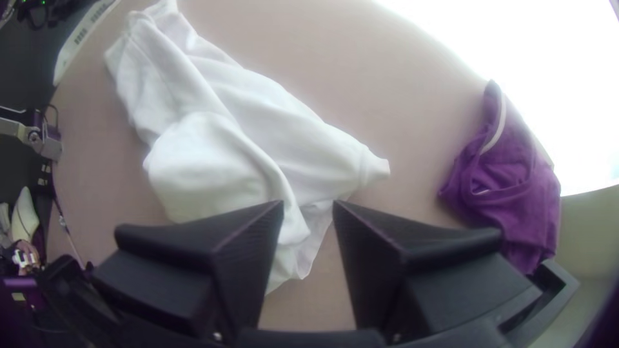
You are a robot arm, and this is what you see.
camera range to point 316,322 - 20.5cm
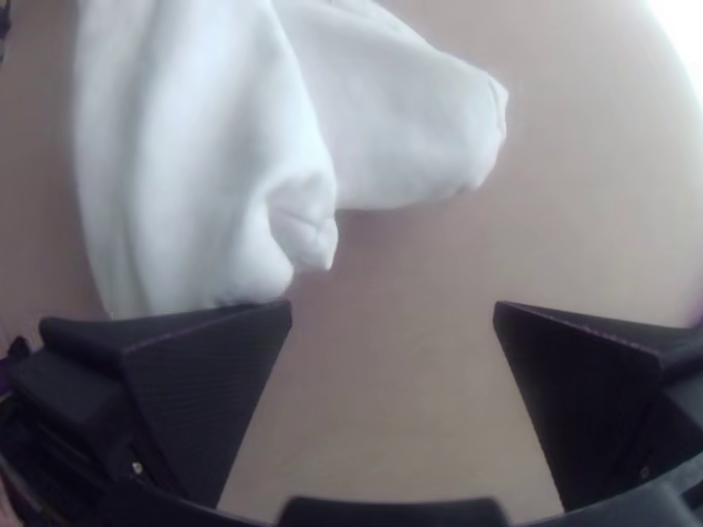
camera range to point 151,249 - 9.1cm
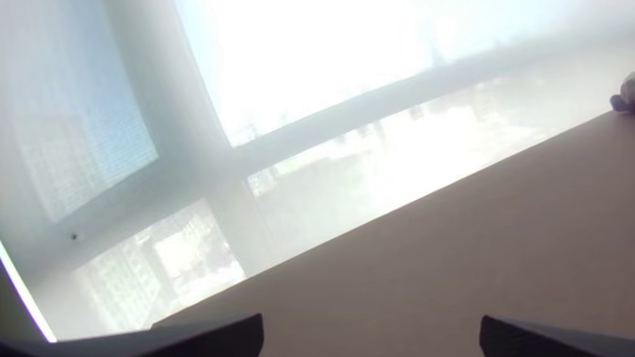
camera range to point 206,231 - 69.5cm
